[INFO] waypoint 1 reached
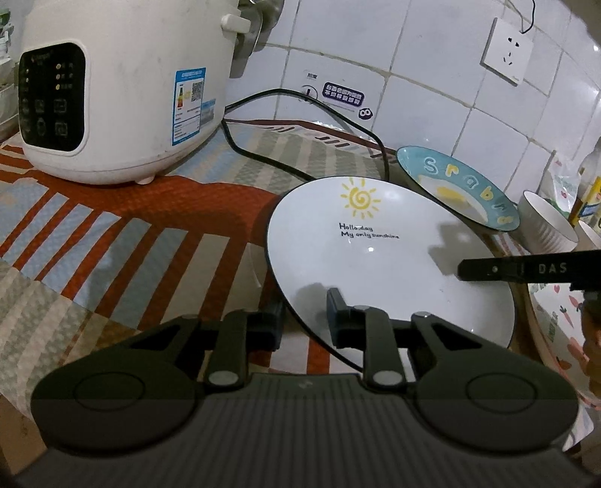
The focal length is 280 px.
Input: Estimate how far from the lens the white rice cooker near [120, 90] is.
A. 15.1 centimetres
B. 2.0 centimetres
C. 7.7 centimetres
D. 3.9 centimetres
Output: A
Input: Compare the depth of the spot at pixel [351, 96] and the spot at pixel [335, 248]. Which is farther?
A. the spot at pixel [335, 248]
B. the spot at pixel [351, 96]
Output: B
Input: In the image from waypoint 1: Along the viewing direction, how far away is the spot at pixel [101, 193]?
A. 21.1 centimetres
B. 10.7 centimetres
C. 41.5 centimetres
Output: A
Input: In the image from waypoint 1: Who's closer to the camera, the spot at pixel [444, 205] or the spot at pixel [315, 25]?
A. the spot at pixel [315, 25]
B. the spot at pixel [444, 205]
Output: B
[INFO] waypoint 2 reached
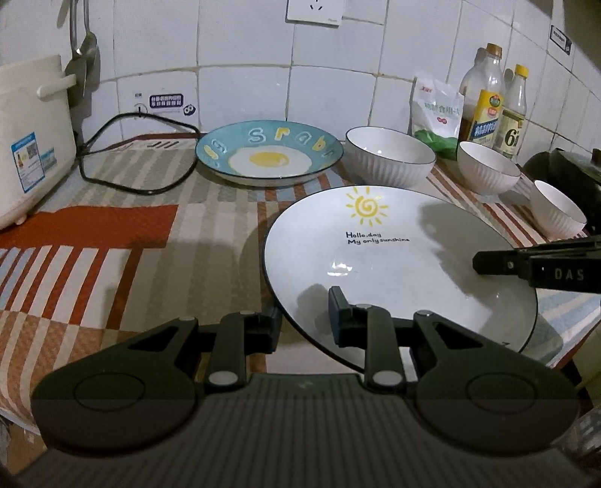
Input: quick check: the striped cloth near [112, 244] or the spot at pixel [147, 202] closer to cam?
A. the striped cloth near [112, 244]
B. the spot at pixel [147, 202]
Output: A
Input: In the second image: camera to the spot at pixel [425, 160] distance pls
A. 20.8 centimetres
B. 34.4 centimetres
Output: B
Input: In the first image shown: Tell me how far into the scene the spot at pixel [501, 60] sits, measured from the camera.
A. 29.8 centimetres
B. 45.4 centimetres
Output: A
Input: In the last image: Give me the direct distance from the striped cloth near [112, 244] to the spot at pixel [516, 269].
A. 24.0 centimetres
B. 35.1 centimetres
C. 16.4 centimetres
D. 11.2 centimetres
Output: B
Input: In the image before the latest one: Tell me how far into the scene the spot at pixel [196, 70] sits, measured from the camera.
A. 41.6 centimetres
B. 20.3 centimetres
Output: B
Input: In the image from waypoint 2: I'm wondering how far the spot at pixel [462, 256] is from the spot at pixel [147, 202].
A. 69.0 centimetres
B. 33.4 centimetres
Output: B
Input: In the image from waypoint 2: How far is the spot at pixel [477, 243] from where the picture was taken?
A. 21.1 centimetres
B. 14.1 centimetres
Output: A
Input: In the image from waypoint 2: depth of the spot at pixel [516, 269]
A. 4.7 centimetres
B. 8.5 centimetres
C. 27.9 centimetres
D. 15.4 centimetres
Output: D
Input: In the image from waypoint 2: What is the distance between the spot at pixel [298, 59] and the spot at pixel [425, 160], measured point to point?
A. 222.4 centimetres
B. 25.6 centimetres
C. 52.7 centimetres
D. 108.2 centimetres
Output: B
